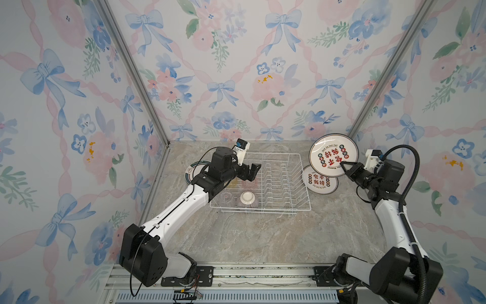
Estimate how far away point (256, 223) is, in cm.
89.5
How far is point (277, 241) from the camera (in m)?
0.846
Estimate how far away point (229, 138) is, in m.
1.249
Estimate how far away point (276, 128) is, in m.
1.191
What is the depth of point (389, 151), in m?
0.670
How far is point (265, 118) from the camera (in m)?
1.127
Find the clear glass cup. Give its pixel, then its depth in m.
(226, 196), 0.861 m
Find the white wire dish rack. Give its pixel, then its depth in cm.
(278, 185), 102.5 cm
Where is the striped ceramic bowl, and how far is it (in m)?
(247, 198), 0.893 m
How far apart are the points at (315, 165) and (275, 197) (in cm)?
26.8
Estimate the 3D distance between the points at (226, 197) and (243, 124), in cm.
50.1
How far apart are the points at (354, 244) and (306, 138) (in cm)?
68.6
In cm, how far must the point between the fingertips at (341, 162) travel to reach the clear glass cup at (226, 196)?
52.3
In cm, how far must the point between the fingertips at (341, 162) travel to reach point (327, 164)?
5.4
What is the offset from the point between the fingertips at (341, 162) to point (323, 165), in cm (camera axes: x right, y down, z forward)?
-6.0, 1.4, 3.6
